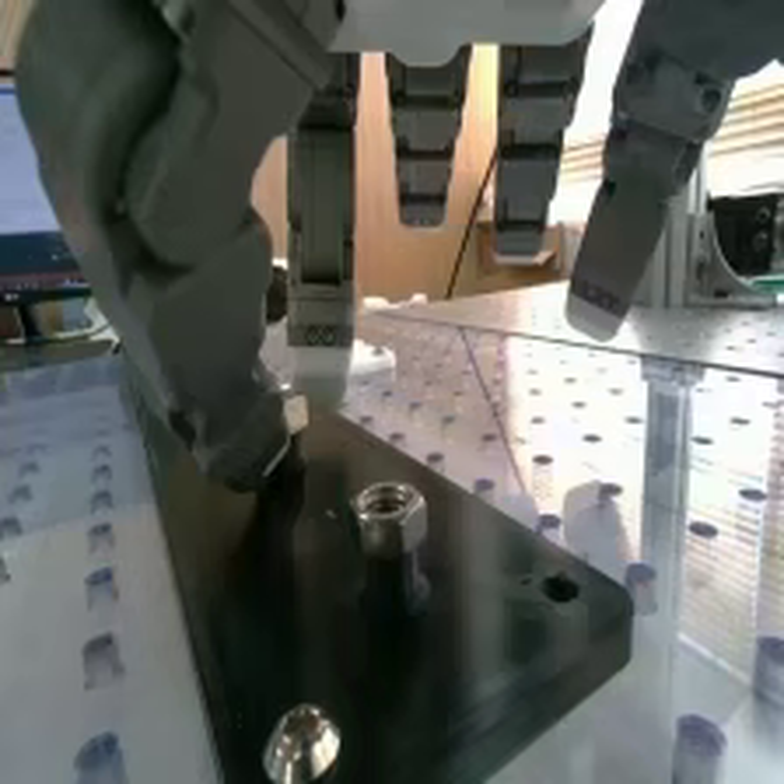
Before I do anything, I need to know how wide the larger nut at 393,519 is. 0.012 meters
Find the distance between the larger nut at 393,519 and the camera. 0.082 meters
